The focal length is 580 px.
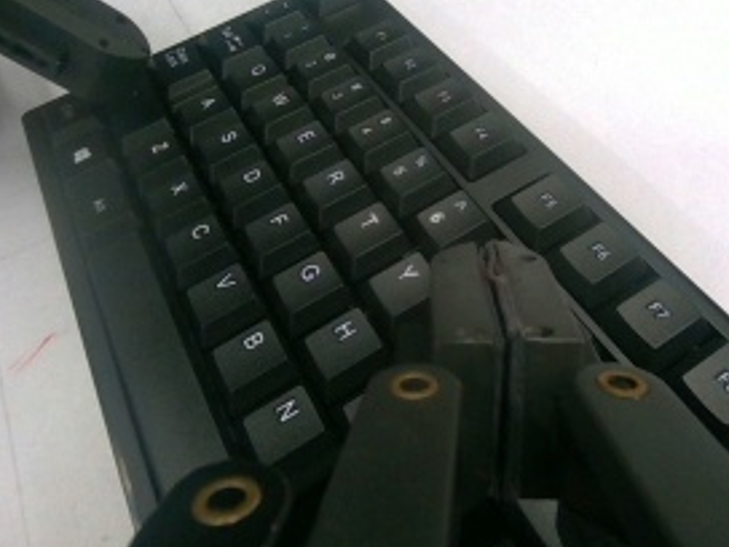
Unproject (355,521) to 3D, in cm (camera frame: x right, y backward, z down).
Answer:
(-0.1, -5.2, 2.2)

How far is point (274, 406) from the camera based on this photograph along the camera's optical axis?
125 millimetres

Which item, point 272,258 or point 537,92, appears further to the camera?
point 537,92

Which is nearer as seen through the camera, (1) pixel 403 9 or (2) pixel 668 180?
(2) pixel 668 180

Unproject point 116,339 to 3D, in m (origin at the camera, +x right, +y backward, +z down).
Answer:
(-0.058, -0.145, 0.015)

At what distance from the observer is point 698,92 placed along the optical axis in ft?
0.585

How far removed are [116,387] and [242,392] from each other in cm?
3.3

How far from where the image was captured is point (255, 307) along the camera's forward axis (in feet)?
0.462

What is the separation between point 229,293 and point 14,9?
0.317 ft

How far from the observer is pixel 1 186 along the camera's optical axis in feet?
0.682

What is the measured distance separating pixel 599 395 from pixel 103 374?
11.9 cm

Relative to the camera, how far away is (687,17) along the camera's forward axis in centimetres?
19.8

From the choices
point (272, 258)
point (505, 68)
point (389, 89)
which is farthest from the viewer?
point (505, 68)

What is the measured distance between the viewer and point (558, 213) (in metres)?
0.136

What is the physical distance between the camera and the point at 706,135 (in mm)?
168

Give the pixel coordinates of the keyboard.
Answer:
[306,231]

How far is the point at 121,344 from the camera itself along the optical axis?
144 mm

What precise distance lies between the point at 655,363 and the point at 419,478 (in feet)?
0.257
